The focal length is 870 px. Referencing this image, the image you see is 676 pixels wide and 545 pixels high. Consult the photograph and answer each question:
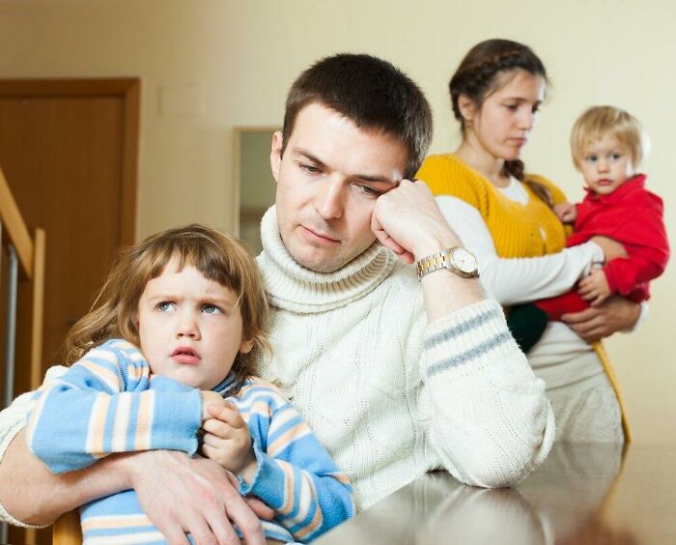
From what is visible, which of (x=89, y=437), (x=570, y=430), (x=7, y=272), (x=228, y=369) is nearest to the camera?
(x=89, y=437)

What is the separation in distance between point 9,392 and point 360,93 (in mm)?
1777

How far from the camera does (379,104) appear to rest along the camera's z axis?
127 cm

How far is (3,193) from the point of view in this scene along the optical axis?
2.45m

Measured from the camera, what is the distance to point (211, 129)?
475cm

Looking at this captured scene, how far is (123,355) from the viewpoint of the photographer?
1.16m

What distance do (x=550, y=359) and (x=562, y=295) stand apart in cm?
16

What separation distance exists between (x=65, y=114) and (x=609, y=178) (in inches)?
135

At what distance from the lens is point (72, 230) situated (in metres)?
4.87

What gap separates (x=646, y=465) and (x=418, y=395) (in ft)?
1.15

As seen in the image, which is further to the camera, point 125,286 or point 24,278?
point 24,278

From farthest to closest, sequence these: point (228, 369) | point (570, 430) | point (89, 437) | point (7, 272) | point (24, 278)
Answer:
point (7, 272)
point (24, 278)
point (570, 430)
point (228, 369)
point (89, 437)

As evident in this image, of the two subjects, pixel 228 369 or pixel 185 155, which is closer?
pixel 228 369

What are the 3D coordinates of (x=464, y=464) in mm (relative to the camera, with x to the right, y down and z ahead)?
(164, 250, 1138)

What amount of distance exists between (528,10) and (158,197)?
2.18 metres

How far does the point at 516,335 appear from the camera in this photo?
1.99 metres

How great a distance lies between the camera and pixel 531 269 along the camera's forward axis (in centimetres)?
202

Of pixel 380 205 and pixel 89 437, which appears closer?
pixel 89 437

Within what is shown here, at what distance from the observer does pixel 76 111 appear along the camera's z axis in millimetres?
4945

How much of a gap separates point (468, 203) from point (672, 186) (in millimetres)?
2631

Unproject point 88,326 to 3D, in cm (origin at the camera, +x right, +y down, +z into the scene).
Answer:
(-37, 8, 130)

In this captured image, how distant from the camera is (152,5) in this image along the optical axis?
15.9ft

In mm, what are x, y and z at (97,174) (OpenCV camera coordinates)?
(-1349, -549, 4891)
